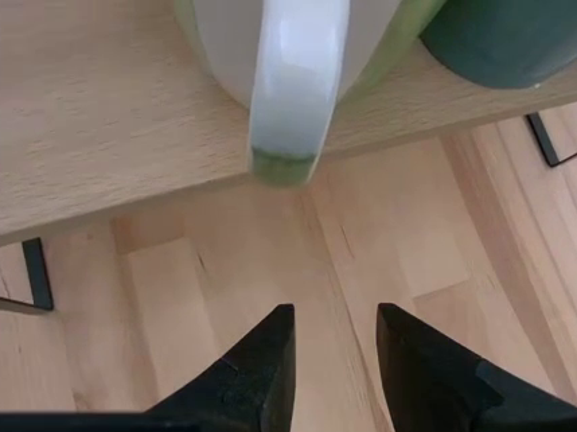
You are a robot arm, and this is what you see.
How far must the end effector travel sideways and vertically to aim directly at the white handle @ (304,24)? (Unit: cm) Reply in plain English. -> For a straight-on approach to the white handle, shift the end effector 0.9 cm left and 6.6 cm up.
